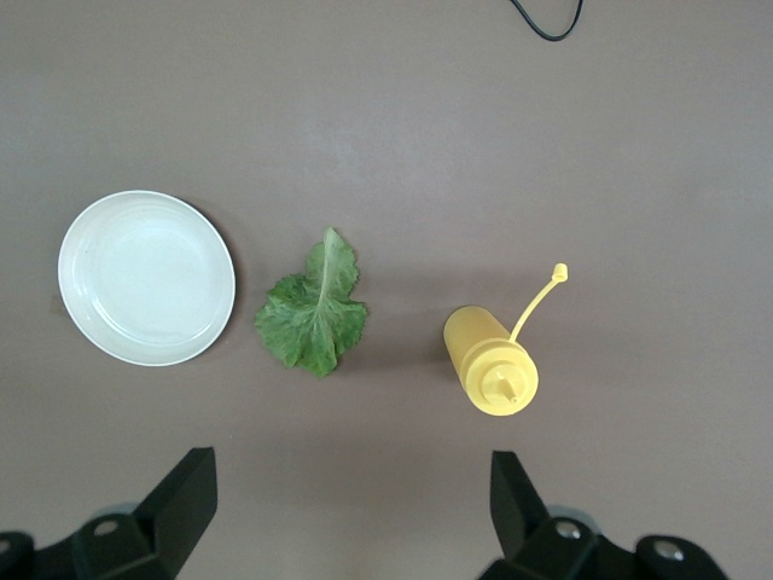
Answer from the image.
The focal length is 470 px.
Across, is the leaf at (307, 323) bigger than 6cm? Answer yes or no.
Yes.
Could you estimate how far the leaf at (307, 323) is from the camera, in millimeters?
534mm.
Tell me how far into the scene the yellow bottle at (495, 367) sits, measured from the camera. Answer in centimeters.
38.4cm.
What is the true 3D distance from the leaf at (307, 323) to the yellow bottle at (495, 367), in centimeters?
23.6cm.
